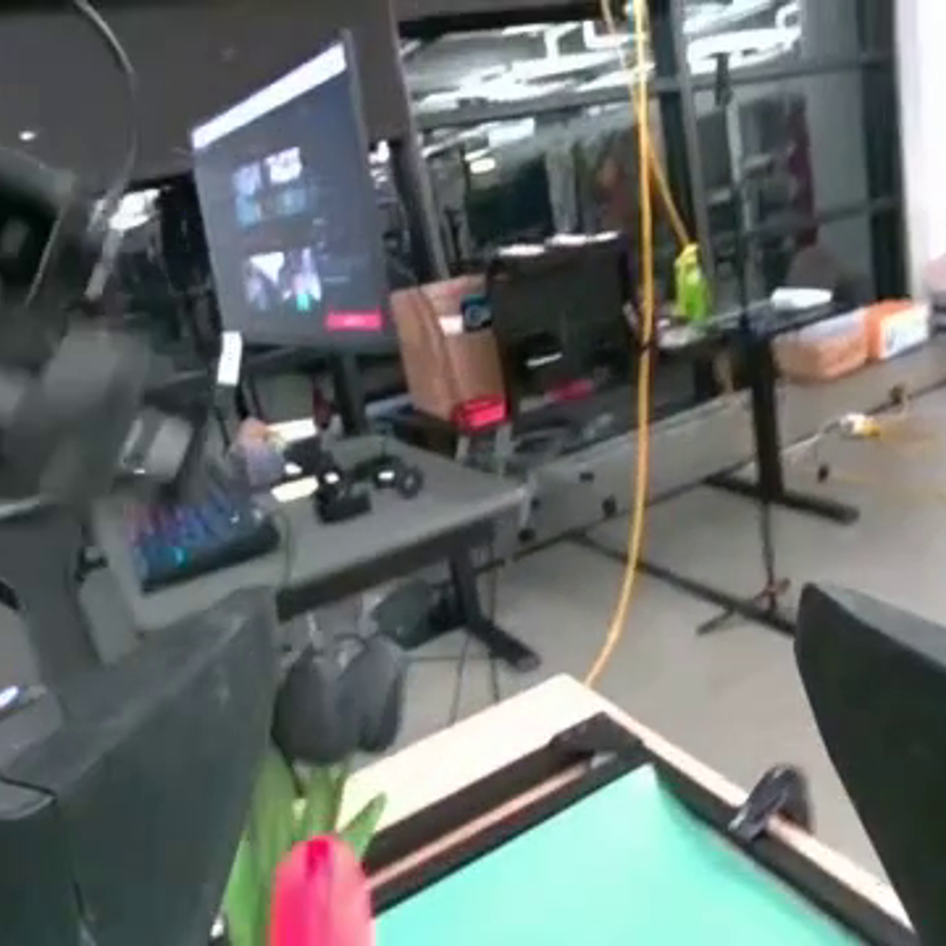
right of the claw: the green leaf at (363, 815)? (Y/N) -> N.
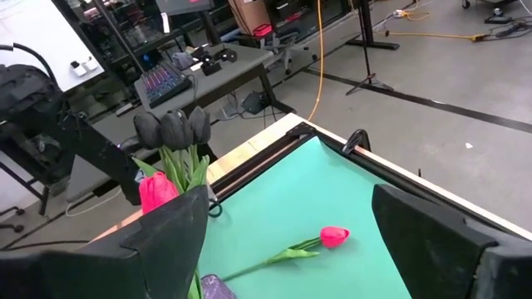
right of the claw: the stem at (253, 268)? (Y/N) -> N.
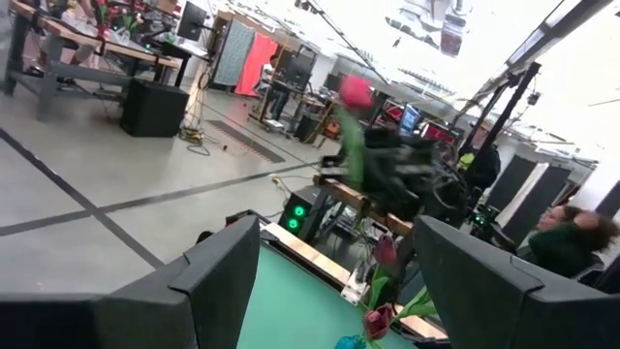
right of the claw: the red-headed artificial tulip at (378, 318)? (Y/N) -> Y.
